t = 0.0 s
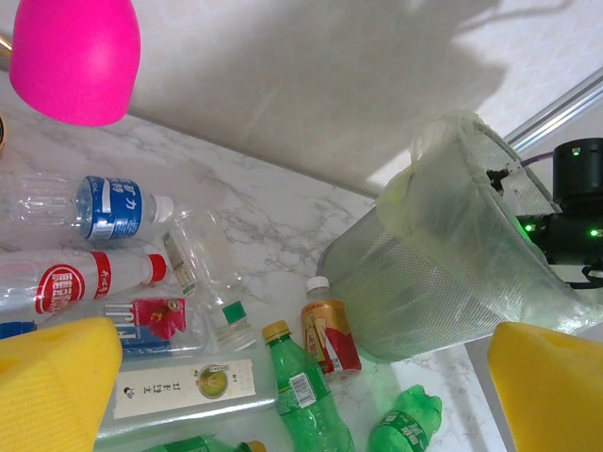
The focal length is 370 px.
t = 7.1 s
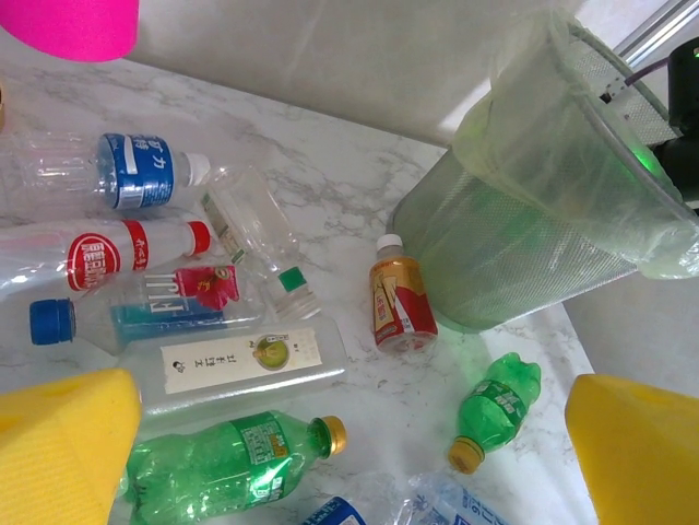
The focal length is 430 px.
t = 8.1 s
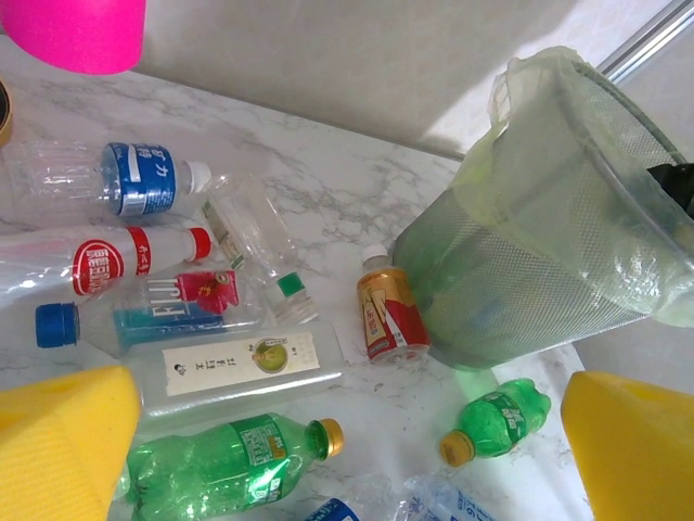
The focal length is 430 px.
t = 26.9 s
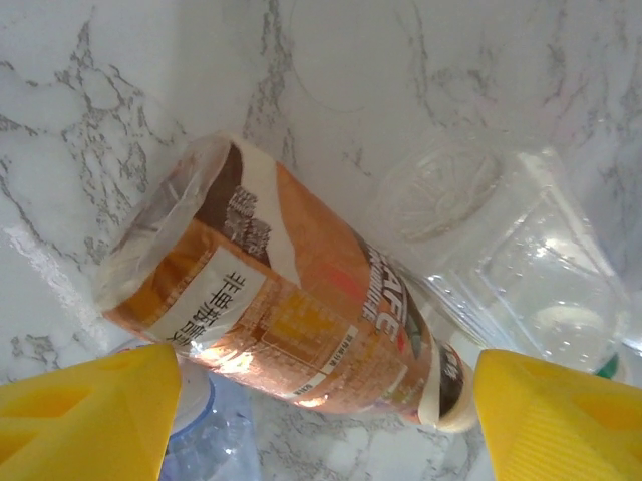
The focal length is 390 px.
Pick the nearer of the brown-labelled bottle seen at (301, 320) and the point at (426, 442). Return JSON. {"estimate": "brown-labelled bottle seen at (301, 320)"}
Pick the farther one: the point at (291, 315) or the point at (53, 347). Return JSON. {"estimate": "point at (53, 347)"}
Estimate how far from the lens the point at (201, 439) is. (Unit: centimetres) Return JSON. {"estimate_cm": 12.8}
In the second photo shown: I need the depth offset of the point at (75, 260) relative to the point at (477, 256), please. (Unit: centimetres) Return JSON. {"estimate_cm": -14.0}
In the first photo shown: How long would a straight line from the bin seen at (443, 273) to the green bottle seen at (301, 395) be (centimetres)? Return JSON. {"estimate_cm": 19.7}
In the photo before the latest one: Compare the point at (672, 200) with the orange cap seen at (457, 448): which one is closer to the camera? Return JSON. {"estimate": "point at (672, 200)"}
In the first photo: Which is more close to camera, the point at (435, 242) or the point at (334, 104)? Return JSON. {"estimate": "point at (435, 242)"}
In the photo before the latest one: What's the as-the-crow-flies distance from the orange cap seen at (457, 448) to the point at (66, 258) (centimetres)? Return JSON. {"estimate_cm": 38.4}
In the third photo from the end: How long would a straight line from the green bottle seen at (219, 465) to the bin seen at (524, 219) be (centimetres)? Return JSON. {"estimate_cm": 32.2}
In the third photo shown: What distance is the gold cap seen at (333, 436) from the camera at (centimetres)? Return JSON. {"estimate_cm": 34.8}
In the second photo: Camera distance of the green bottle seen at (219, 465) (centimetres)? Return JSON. {"estimate_cm": 27.9}
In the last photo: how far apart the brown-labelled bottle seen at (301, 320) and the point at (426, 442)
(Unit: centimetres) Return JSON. {"estimate_cm": 17.2}
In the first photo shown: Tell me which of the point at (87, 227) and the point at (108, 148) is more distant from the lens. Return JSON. {"estimate": "point at (108, 148)"}
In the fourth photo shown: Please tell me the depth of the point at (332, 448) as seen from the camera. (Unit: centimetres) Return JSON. {"estimate_cm": 19.8}
